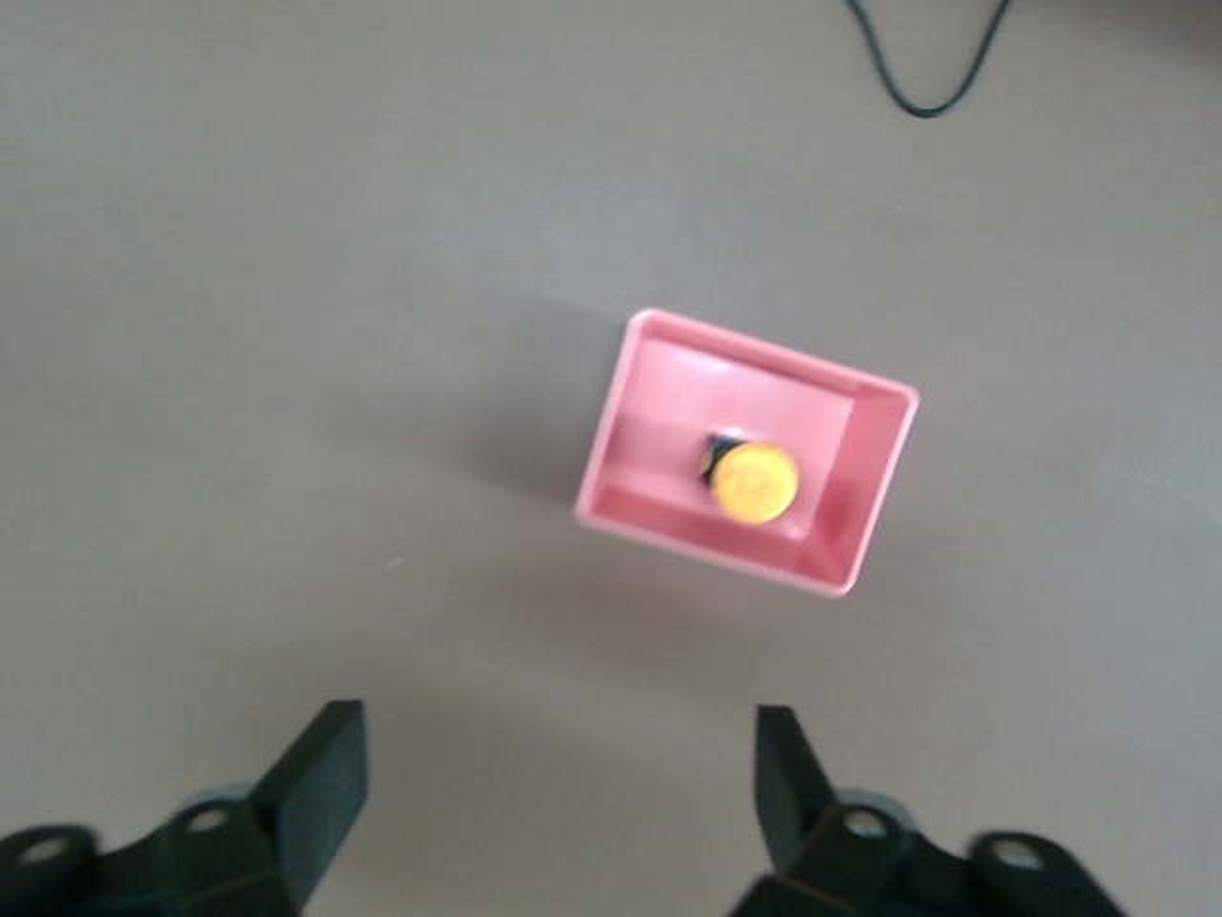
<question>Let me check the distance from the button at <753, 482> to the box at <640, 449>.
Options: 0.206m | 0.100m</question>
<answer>0.100m</answer>
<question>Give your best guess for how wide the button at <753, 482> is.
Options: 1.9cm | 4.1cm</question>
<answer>4.1cm</answer>
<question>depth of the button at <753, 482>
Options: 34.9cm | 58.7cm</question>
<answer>34.9cm</answer>
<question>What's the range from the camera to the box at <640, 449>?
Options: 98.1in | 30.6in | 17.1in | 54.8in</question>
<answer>17.1in</answer>
